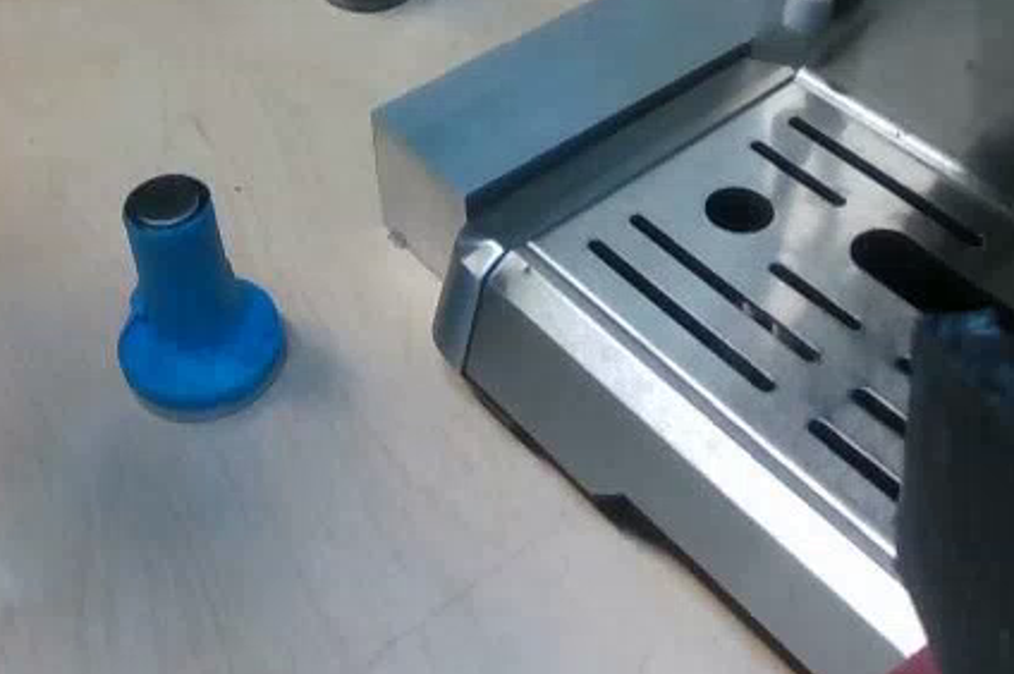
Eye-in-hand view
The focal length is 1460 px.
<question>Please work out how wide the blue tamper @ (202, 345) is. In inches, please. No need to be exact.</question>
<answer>About 2 in, judging by the image.</answer>
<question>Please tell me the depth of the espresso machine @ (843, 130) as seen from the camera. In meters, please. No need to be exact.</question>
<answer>It's about 0.43 m away.</answer>
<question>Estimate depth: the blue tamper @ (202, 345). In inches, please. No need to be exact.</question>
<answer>The depth is 17 in.</answer>
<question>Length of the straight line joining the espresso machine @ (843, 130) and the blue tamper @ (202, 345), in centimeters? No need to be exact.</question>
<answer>Just about 20 cm.</answer>
